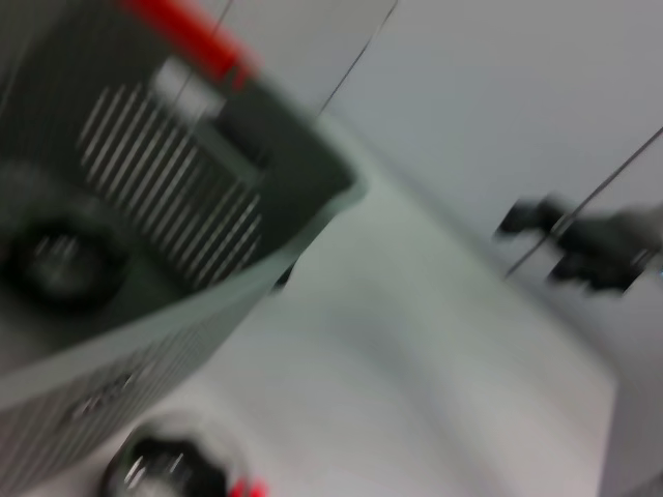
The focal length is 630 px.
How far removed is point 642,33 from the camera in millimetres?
777

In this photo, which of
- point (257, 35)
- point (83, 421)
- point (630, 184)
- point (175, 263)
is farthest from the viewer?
point (630, 184)

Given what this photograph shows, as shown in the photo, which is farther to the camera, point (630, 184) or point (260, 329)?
point (630, 184)

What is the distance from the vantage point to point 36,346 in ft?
1.308

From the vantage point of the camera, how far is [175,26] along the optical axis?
0.435m

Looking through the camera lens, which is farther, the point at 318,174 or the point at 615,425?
the point at 615,425

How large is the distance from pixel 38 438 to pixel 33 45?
286 millimetres

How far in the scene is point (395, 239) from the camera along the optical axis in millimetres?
812

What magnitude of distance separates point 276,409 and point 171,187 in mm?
184

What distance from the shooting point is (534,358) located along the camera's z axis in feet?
2.603

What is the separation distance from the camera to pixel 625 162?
0.832 meters

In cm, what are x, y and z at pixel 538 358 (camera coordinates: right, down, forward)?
(26.9, 13.4, 79.9)

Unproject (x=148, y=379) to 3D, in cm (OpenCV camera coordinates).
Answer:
(-9.3, 6.7, 33.6)

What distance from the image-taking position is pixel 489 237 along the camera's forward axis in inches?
37.13

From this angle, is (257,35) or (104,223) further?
(257,35)

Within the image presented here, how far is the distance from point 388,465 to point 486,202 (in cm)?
52.7

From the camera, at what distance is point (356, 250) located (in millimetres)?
734

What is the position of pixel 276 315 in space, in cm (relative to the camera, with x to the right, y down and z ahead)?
(-4.3, 5.6, 55.9)

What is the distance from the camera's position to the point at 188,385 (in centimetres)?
44.5

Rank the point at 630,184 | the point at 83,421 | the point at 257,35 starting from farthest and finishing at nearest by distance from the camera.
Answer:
the point at 630,184 → the point at 257,35 → the point at 83,421

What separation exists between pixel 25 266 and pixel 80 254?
0.050 metres

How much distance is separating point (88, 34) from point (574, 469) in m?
0.608

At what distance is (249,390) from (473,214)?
57.2 centimetres
